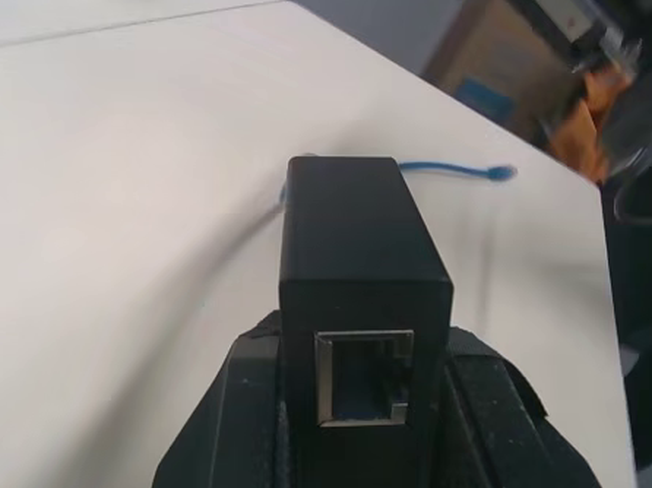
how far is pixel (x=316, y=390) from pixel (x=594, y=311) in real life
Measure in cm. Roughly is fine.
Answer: ~36 centimeters.
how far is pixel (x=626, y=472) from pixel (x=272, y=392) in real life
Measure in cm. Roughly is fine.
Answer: ~26 centimeters.
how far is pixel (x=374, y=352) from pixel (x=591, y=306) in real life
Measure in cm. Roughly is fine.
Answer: ~36 centimeters.
